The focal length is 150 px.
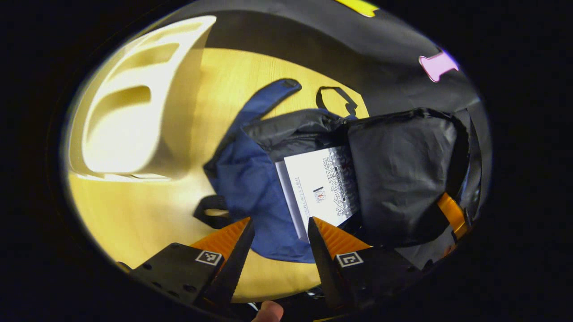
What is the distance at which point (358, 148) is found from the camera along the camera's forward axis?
20.7 centimetres

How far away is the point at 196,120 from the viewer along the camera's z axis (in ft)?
0.665

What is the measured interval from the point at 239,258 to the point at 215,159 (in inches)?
6.55

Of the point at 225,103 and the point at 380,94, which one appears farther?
the point at 380,94

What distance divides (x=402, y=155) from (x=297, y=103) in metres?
0.249

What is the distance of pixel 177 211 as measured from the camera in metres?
0.158

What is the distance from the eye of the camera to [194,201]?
17.7cm

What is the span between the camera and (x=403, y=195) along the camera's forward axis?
0.514 ft

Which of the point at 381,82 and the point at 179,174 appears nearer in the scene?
the point at 179,174

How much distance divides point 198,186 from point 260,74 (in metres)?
0.308

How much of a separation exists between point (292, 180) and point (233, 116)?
172mm

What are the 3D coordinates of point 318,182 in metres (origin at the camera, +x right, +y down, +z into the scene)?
(0.054, 0.038, 0.227)

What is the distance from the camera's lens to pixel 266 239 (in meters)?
0.194

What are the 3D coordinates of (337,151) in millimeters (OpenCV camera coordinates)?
(100, -24, 262)

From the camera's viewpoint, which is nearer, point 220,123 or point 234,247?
point 234,247

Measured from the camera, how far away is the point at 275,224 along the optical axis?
20.5cm

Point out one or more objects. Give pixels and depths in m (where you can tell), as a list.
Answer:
- blue schoolbag (250,179): 0.201 m
- bookshelf (134,103)
- white book (322,183)
- table (147,214)

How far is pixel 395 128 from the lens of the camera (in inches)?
6.04
